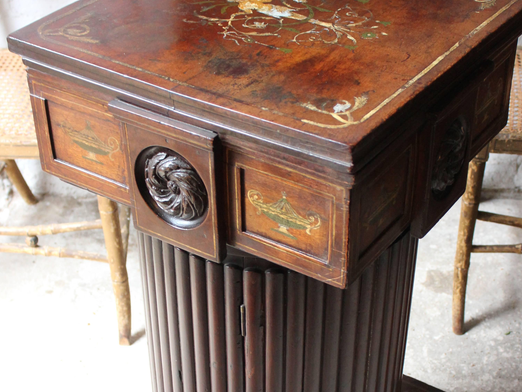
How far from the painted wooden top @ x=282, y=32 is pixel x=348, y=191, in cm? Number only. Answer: 29
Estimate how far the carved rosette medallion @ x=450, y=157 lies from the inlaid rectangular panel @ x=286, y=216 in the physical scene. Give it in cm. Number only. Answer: 24
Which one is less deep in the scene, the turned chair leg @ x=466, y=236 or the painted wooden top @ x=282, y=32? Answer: painted wooden top
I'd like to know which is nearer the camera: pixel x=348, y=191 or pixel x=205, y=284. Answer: pixel x=348, y=191
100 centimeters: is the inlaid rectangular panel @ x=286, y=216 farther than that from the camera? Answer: Yes
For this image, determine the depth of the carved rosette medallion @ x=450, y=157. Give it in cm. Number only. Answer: 161
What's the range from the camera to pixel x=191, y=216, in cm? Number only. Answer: 155
